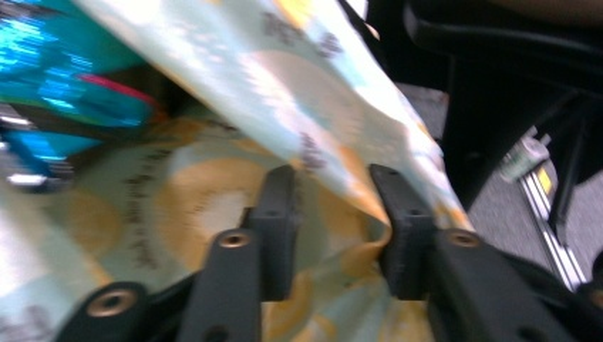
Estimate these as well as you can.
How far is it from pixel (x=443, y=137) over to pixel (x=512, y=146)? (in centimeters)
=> 7.0 cm
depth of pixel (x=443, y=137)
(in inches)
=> 12.4 in
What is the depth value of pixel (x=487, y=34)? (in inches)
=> 8.3 in
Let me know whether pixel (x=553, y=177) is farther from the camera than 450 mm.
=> Yes
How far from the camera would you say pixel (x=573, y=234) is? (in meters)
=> 1.080 m
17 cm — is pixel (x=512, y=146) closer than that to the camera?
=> No
